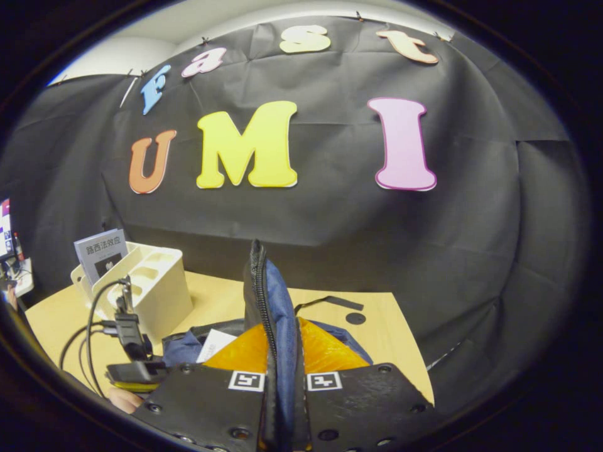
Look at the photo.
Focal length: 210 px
[INFO] camera-to-cream bookshelf at (154, 289) distance: 32.4 centimeters
[INFO] estimated depth of the wooden table at (368, 326): 44.7 centimeters
[INFO] point (184, 331) compared to point (302, 176), nearer: point (184, 331)
[INFO] point (422, 269)/point (168, 122) closer to camera: point (422, 269)
[INFO] point (184, 331)–the wooden table at (368, 326) distance: 46.1 centimeters
